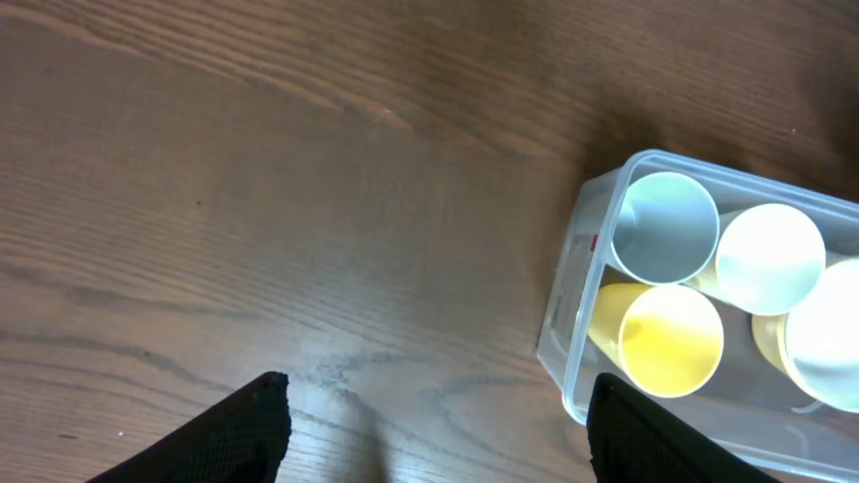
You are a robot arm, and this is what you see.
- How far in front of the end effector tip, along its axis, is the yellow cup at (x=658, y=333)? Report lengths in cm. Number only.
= 19.0
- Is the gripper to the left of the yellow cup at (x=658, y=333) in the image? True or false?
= True
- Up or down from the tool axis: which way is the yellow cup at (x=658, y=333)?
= down
